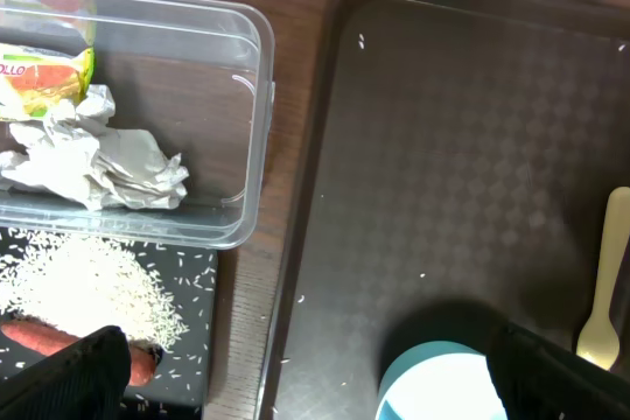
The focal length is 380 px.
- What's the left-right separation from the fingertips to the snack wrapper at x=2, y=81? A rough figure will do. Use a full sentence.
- With respect to the gripper tips, the lateral displacement of the snack wrapper at x=2, y=81 is 223mm to the left.
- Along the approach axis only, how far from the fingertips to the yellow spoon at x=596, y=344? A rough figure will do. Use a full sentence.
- Projected onto the approach axis, the distance from the fingertips to the yellow spoon at x=596, y=344 comes to 156mm.
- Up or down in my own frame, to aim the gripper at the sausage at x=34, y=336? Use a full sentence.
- In the end effector's frame, pointing straight at the sausage at x=34, y=336 requires the gripper to move down.
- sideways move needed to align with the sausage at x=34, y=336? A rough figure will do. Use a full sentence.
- The left/right displacement of the sausage at x=34, y=336 relative to the tool tip is 223mm to the left.
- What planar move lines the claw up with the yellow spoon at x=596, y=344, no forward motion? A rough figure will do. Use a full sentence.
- The gripper is lined up with the yellow spoon at x=596, y=344 once it moves 238mm to the right and 161mm down.
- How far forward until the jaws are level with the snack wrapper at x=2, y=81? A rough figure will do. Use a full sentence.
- Depth-wise, along the approach, the snack wrapper at x=2, y=81 lies in front of the fingers by 219mm.
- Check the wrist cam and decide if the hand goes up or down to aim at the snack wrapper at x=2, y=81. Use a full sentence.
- Judging by the wrist camera, the tool tip reaches alignment with the snack wrapper at x=2, y=81 by moving up.
